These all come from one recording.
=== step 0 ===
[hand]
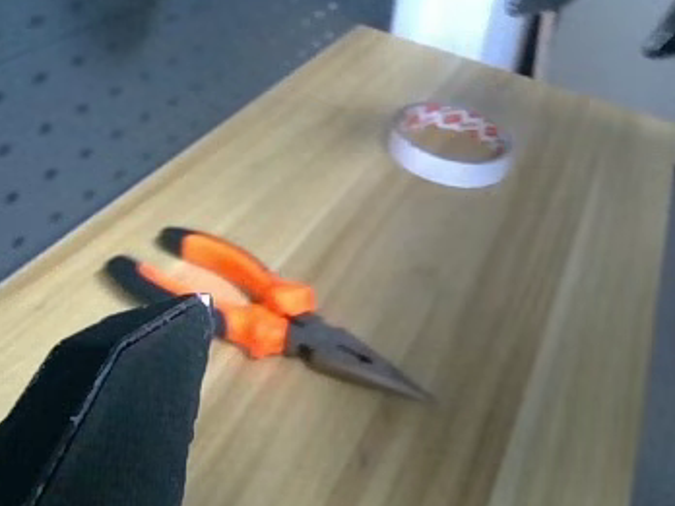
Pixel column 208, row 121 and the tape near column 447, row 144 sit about 157 mm from each other.
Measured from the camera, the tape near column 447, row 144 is 512 mm away.
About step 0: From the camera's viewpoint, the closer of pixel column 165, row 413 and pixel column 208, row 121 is pixel column 165, row 413.
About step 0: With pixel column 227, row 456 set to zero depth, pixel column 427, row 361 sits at 53 mm.
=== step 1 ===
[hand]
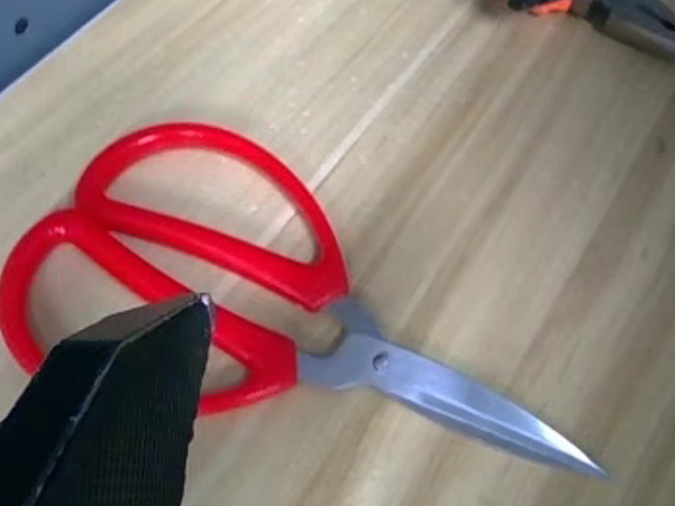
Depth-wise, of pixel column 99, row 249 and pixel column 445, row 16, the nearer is pixel column 99, row 249.
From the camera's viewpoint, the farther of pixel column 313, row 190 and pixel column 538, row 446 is pixel column 313, row 190.
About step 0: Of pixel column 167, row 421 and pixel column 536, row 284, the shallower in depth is pixel column 167, row 421.
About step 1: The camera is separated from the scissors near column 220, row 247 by 212 mm.
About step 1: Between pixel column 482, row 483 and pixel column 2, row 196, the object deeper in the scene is pixel column 2, row 196.
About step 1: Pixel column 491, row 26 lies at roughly 267 mm from the camera.
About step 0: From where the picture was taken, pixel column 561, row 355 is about 362 mm away.
